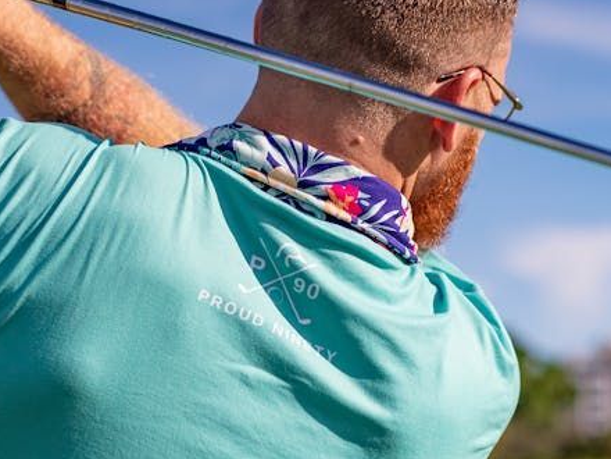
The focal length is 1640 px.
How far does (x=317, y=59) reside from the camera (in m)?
1.75

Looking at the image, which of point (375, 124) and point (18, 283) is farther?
point (375, 124)

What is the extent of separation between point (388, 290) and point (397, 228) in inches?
2.8

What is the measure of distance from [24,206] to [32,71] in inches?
27.8

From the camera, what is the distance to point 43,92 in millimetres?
2189

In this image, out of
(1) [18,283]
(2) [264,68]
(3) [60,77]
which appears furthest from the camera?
(3) [60,77]

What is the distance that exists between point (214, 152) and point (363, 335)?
0.80ft

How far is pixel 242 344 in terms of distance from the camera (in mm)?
1599

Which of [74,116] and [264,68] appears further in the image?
[74,116]

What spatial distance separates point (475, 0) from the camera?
1792mm

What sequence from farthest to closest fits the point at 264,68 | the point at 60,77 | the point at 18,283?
the point at 60,77 > the point at 264,68 > the point at 18,283

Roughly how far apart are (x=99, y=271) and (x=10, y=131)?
16 cm

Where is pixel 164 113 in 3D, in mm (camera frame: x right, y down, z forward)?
(-201, -165, 2332)

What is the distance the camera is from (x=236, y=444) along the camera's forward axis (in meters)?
1.64

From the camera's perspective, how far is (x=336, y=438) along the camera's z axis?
1.73 meters

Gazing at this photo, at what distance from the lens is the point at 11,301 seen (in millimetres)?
1478

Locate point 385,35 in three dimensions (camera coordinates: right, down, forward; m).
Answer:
(0.08, -0.20, 1.74)

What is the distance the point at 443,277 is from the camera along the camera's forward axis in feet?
6.38

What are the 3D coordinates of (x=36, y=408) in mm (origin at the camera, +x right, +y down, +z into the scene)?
(-248, 165, 1501)

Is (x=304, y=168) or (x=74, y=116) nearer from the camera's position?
(x=304, y=168)

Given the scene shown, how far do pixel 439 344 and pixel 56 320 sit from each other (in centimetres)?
48

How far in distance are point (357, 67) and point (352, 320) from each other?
0.27m

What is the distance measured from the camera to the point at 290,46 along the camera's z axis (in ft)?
5.81
